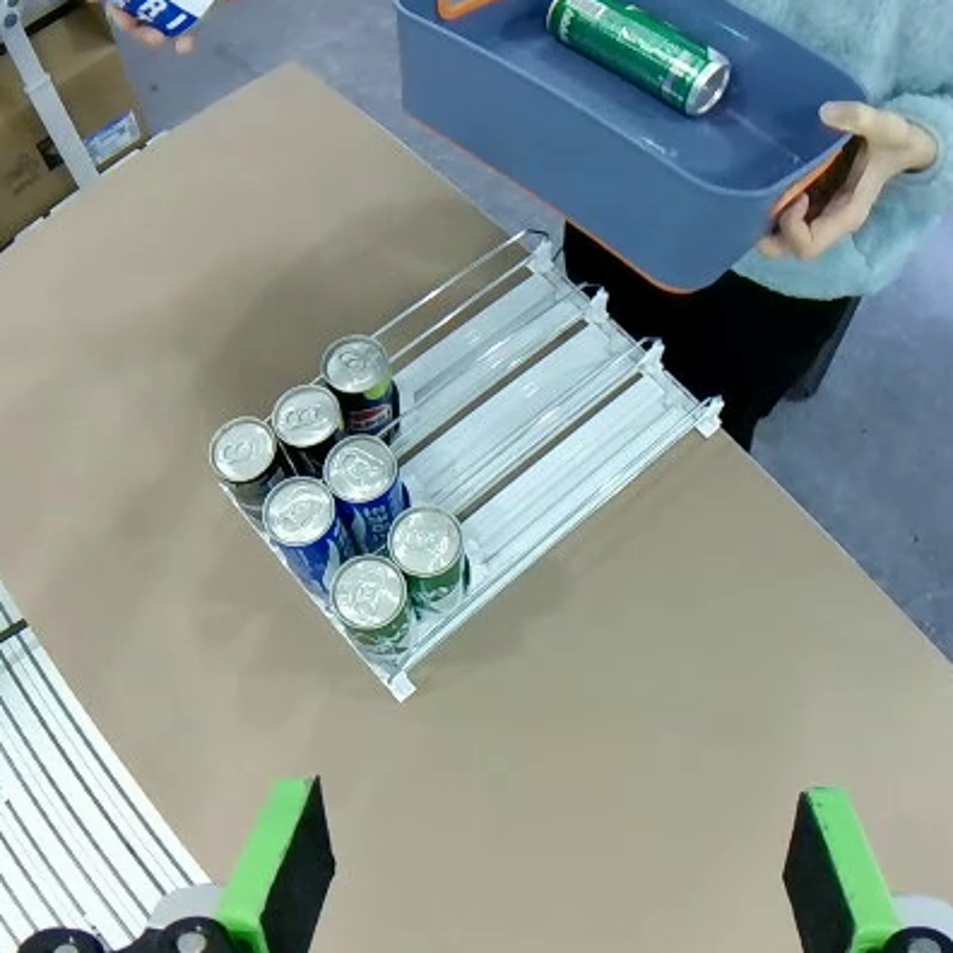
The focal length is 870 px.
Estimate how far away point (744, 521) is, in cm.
75.4
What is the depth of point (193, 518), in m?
0.726
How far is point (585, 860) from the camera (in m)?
0.666
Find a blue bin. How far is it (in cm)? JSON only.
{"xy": [677, 191], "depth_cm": 47.4}
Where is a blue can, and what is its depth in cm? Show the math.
Location: (362, 480)
Edges: (338, 505), (398, 480)
Span in pixels = √((398 − 338)² + (505 − 480)²) = 65 px
Actual span ≈ 4.5 cm
Distance from the camera = focal length × actual span ÷ span in pixels = 870 × 4.5 ÷ 65 = 60.2 cm
